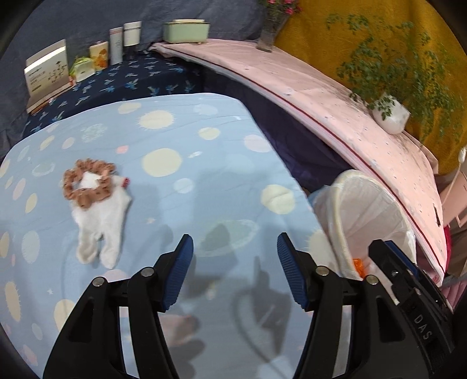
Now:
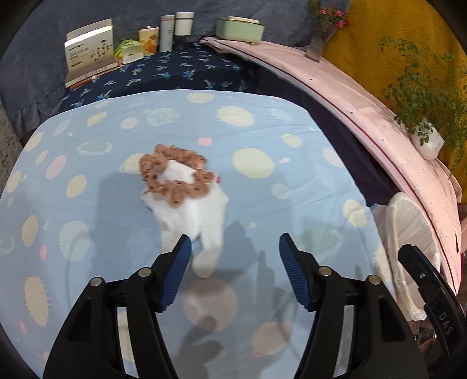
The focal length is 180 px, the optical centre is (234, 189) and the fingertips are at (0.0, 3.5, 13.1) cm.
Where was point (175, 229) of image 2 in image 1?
[84, 229]
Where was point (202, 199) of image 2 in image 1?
[105, 201]
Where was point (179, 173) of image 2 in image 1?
[90, 182]
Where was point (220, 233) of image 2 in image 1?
[120, 229]
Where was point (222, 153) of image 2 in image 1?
[135, 158]
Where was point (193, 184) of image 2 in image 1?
[95, 190]
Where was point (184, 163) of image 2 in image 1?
[95, 173]
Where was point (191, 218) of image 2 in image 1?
[97, 218]
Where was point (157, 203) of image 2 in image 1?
[74, 208]
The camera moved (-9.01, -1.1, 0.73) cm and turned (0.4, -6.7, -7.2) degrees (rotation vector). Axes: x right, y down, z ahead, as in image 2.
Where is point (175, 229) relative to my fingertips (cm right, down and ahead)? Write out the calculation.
In image 1: (84, 229)
Lens distortion: too large to triangulate
Depth by eye ≈ 14.1 cm
Right of the camera ≈ -4.9 cm
Down from the camera ≈ 3.4 cm
From the fingertips = (right, down, depth) - fingertips = (-4.9, 3.4, 14.1) - (0.0, 3.5, 13.1) = (-4.9, -0.1, 1.0) cm
Between the fingers? maybe
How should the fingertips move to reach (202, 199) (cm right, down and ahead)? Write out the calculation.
In image 1: (105, 201)
Lens distortion: too large to triangulate
Depth by eye ≈ 16.3 cm
Right of the camera = (x - centre x) * depth / focal length = (202 - 234) * 16.3 / 180 = -2.9 cm
Down from the camera = (y - centre y) * depth / focal length = (199 - 189) * 16.3 / 180 = 0.9 cm
From the fingertips = (right, down, depth) - fingertips = (-2.9, 0.9, 16.3) - (0.0, 3.5, 13.1) = (-2.9, -2.6, 3.2) cm
Between the fingers? no
